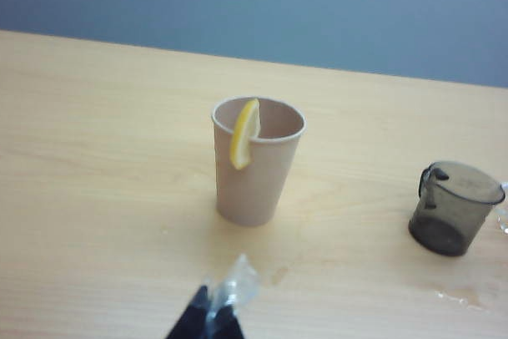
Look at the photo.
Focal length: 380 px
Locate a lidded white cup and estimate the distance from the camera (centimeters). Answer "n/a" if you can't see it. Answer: n/a
